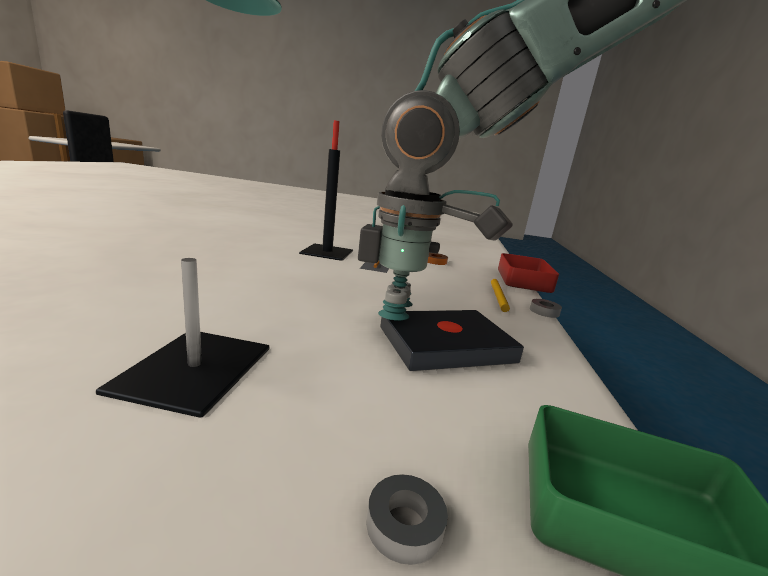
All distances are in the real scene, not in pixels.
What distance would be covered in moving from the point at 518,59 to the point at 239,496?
1.185 ft

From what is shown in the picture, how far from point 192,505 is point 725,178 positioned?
3592 mm

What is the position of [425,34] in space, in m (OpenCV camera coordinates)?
(0.573, -3.501, 5.053)

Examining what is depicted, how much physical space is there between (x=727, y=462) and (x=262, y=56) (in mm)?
6666

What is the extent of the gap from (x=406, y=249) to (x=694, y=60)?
4.320 m

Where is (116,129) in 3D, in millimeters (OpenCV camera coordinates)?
(-4527, -2682, 6193)

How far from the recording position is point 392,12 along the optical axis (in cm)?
503.5

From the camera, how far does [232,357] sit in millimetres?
306

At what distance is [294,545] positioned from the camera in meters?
0.172

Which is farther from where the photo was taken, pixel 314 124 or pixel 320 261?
pixel 314 124

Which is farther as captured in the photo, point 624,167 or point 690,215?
point 624,167

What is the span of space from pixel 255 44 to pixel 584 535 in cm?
675.9

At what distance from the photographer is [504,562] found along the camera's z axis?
6.92 inches

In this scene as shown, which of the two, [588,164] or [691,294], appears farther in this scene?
[588,164]

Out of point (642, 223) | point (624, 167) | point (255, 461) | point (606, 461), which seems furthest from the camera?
point (624, 167)

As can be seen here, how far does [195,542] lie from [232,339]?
18.8cm

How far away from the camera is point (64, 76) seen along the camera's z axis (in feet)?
19.859

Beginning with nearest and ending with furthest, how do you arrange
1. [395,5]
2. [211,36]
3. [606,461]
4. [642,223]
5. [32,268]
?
[606,461] → [32,268] → [642,223] → [395,5] → [211,36]

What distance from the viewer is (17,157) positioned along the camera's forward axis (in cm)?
474.4

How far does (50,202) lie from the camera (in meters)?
0.795

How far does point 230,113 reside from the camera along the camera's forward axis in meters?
5.807

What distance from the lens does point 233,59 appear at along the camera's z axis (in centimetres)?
555.2

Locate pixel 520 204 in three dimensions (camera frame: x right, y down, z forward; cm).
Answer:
(206.5, -126.3, 553.6)
